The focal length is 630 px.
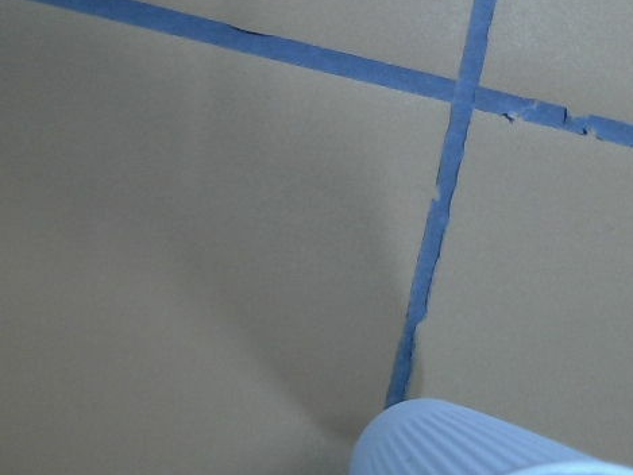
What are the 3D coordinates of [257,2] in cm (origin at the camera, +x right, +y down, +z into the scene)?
(-2.5, -9.7, 26.5)

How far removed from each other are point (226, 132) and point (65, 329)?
10.6 centimetres

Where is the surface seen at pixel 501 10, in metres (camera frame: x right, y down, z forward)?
(0.080, -0.098, 0.275)

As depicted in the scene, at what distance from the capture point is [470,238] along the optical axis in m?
0.28

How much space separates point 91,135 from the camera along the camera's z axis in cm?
25.9

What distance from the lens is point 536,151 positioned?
278 mm

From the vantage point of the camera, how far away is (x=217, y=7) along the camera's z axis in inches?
10.37

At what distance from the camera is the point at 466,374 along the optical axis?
0.911ft

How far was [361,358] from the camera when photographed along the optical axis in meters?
0.27

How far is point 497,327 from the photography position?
0.914ft

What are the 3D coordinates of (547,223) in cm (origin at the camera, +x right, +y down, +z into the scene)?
(10.3, -0.6, 28.0)

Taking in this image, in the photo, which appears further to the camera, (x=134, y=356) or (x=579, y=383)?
(x=579, y=383)

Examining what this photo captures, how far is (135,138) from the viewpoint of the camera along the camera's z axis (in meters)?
0.26

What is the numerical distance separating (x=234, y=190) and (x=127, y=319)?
70 millimetres

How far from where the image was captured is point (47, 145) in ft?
0.85

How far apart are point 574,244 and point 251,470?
175mm

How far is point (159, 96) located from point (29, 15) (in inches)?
2.34

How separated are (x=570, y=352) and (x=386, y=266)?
9.4cm

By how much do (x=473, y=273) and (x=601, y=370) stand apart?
77mm
